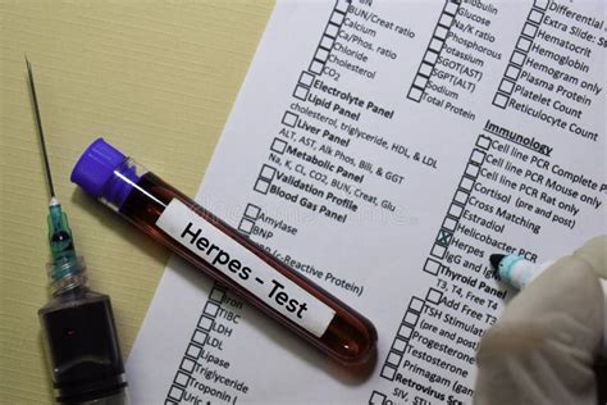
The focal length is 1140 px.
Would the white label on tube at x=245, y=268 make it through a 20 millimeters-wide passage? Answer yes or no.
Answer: yes
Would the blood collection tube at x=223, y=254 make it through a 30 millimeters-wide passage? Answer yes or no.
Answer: yes
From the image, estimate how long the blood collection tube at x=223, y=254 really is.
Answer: 86 millimeters
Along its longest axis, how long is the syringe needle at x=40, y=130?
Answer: 38 millimeters
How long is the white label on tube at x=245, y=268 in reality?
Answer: 49 millimeters
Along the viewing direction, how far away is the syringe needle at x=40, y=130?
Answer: 292 millimeters
